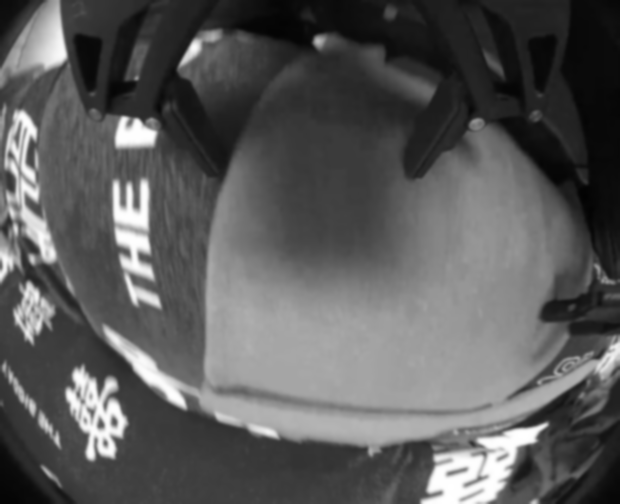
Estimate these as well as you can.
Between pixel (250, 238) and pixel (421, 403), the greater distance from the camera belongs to pixel (421, 403).
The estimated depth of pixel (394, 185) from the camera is 0.10 metres.
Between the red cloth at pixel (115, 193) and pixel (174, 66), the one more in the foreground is pixel (174, 66).
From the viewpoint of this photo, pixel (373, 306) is 0.13 metres away.
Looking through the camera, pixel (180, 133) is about 0.07 metres away.
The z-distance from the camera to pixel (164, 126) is 0.07 metres.
